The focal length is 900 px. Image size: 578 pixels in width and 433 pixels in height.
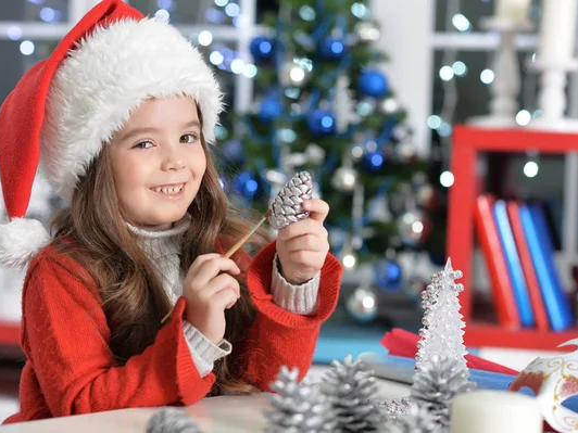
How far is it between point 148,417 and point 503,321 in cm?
166

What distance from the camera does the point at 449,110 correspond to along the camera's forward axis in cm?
295

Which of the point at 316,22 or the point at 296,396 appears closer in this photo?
the point at 296,396

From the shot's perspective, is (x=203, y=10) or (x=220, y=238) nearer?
(x=220, y=238)

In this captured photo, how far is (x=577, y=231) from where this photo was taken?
2.87 m

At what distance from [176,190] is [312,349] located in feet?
0.96

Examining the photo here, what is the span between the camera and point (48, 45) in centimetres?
313

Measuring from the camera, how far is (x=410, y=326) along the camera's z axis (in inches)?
103

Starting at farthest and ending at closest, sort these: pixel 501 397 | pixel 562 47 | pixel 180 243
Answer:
pixel 562 47, pixel 180 243, pixel 501 397

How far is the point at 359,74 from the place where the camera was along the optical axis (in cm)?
266

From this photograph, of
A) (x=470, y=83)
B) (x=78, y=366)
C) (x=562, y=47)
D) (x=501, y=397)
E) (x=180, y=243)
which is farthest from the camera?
(x=470, y=83)

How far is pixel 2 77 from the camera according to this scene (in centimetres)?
315

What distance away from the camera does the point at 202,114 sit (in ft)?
4.47

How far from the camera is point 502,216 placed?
7.72 ft

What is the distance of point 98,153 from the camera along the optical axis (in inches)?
49.4

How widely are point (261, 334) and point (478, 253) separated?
70.6 inches

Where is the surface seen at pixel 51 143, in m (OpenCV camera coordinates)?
(-0.34, -0.10, 1.28)

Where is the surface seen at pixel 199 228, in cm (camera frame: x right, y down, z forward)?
(-14, 2, 135)

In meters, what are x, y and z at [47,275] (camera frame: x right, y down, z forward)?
(-0.31, 0.08, 1.15)

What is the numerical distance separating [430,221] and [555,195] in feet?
1.51

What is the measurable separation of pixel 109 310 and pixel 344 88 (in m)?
1.60

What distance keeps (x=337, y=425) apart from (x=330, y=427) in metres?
0.04

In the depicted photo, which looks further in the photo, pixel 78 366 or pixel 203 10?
pixel 203 10
